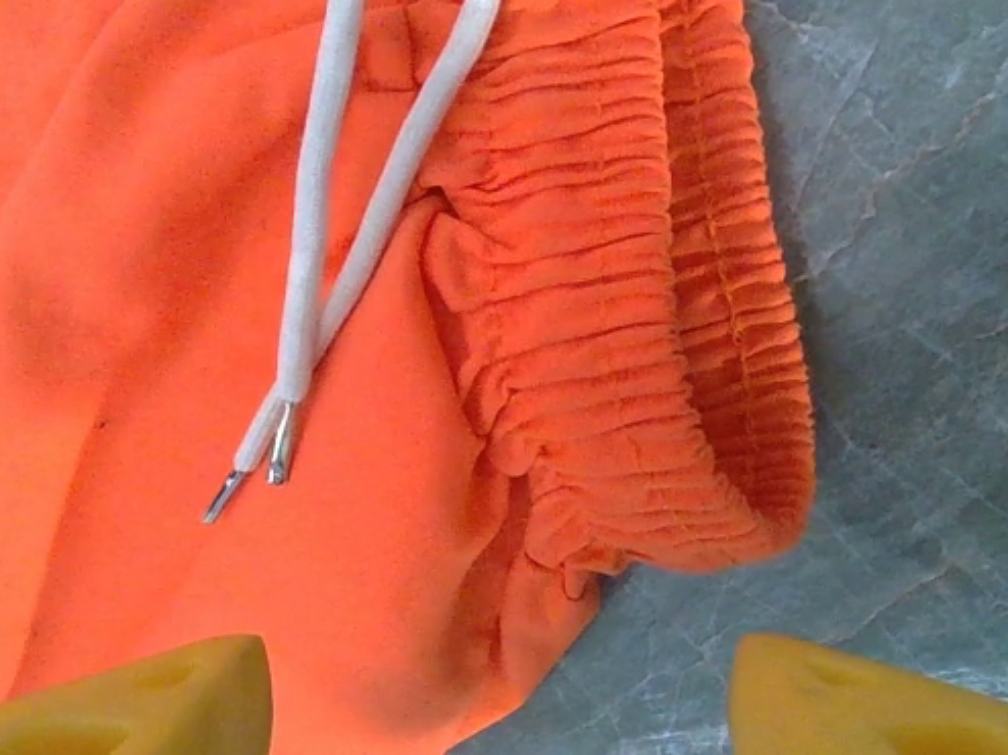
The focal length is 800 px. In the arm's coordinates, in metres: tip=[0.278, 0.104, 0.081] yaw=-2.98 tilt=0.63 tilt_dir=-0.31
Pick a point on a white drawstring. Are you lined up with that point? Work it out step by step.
White drawstring: at (390, 196)
Where the gripper would land, going straight down: (623, 569)
Error right in the image ≈ -0.039 m
Error up in the image ≈ 0.056 m
Image right, in the arm's axes = (cos(yaw), sin(yaw)) = (cos(-2.98), sin(-2.98)) = (-0.987, -0.161)
Image up, in the arm's axes = (-sin(yaw), cos(yaw)) = (0.161, -0.987)
Move = error right * image right + error up * image up = -0.039 * (-0.987, -0.161) + 0.056 * (0.161, -0.987) = (0.048, -0.049) m
Goal = tip + move = (0.278, 0.104) + (0.048, -0.049) = (0.326, 0.055) m
Length of the move = sqrt(0.048^2 + (-0.049)^2) = 0.069 m
Lined up (within 0.02 m)? 0.069 >= 0.02, so no
